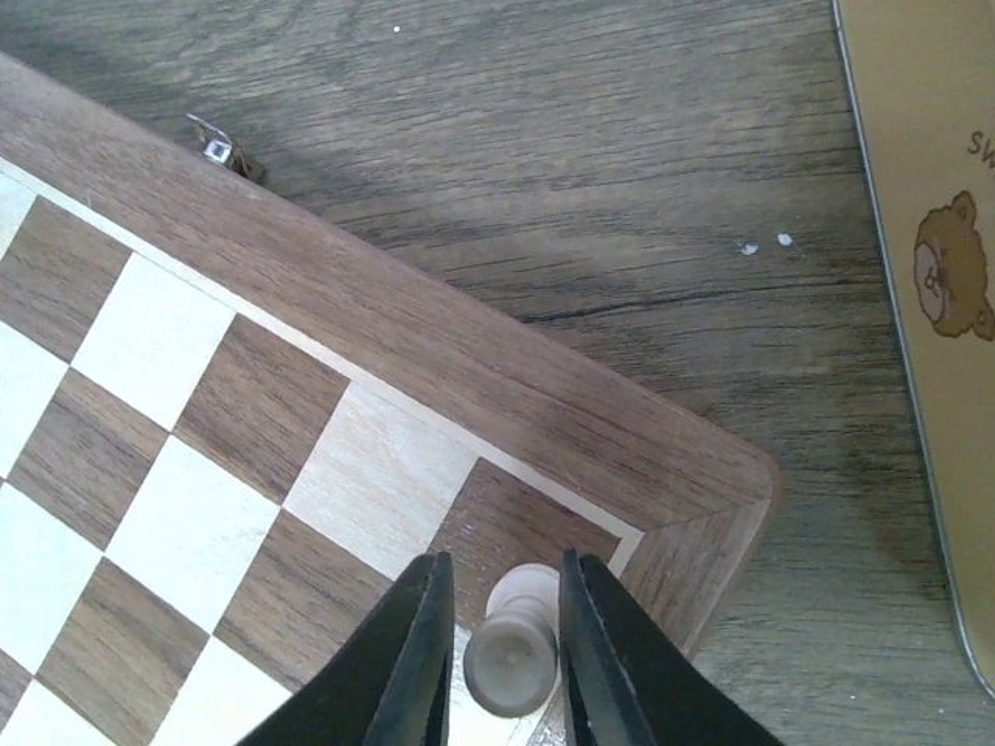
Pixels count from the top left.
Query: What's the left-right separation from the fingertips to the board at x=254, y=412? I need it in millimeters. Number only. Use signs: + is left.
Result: +53
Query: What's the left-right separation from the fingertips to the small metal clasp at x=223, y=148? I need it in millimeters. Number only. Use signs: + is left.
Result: +69
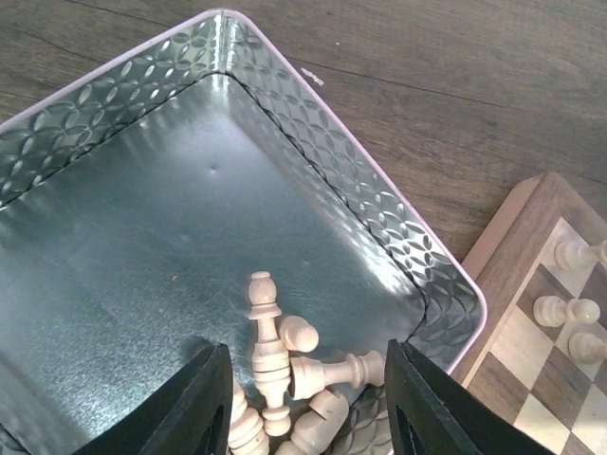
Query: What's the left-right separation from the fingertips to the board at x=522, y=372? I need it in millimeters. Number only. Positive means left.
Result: -107
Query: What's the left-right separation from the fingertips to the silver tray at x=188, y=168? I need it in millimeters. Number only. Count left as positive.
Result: +58
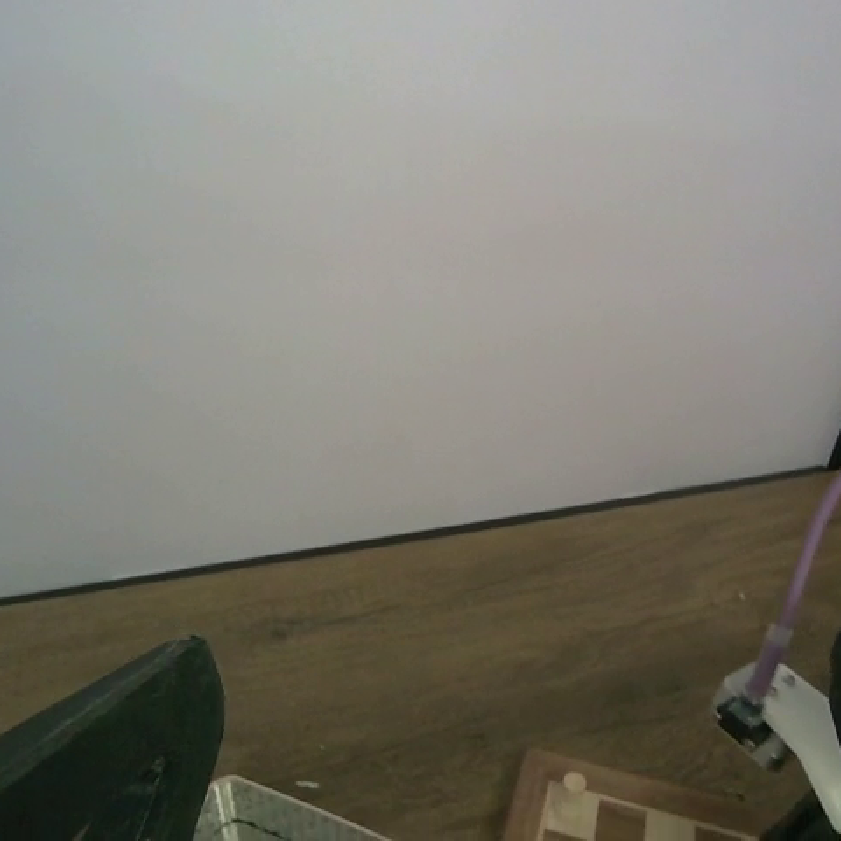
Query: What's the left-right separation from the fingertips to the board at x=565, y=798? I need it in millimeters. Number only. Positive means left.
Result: -26
